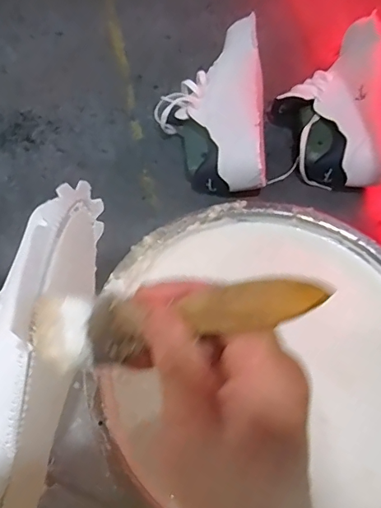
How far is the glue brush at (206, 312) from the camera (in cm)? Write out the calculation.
Opposite edges: (31, 321), (331, 295)
True span across the line of sight ≈ 13.7 cm
Apparent span = sqrt((331 - 31)^2 + (321 - 295)^2) = 301 px
Focal length ≈ 470 px
Distance = focal length * true span / apparent span = 470 * 13.7 / 301 = 21.4 cm
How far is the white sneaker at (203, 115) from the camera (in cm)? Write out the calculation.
Opposite edges: (236, 20), (250, 190)
True span across the line of sight ≈ 23.9 cm
Apparent span = sqrt((250 - 236)^2 + (190 - 20)^2) = 171 px
Distance = focal length * true span / apparent span = 470 * 23.9 / 171 = 65.7 cm
